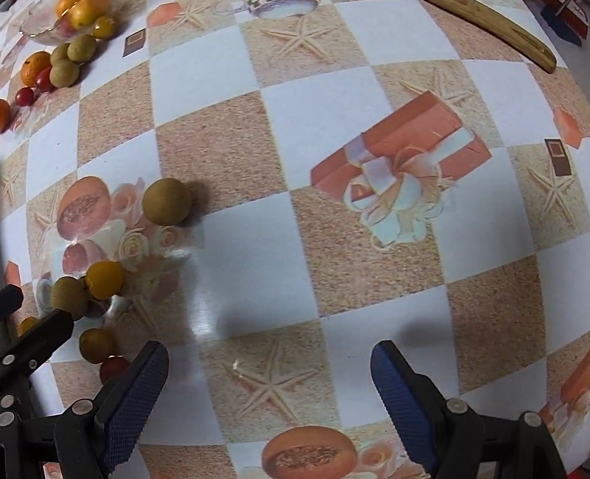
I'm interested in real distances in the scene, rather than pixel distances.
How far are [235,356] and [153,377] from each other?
5.7 cm

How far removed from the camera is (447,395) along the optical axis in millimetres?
129

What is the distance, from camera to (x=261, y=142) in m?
0.15

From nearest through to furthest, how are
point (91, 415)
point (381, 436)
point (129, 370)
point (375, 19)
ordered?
point (91, 415) < point (129, 370) < point (381, 436) < point (375, 19)

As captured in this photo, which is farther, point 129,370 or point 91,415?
point 129,370

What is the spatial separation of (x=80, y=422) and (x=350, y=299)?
0.12 meters

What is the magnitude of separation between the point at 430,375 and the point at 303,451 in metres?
0.08

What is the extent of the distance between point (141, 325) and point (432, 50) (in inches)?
9.57

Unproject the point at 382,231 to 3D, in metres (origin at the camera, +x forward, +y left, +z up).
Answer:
(0.141, -0.042, 0.004)

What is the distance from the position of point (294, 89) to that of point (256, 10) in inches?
3.10

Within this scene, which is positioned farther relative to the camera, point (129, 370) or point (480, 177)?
point (480, 177)

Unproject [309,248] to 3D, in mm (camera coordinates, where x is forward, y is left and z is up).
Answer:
(143, -7, -4)

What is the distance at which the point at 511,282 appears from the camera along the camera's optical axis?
0.433ft

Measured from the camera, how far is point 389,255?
0.459 ft

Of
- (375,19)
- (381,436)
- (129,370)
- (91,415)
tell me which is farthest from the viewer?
(375,19)

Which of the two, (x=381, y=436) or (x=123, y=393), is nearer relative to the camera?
(x=123, y=393)

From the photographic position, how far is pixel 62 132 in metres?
0.17

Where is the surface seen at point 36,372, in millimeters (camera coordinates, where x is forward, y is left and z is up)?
(151, 202, -100)

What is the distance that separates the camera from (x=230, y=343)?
14.2 centimetres

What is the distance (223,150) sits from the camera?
152mm

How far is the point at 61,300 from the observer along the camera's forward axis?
0.13m

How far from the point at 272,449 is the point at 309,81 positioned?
0.20 metres

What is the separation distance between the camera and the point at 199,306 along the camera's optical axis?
0.14 metres
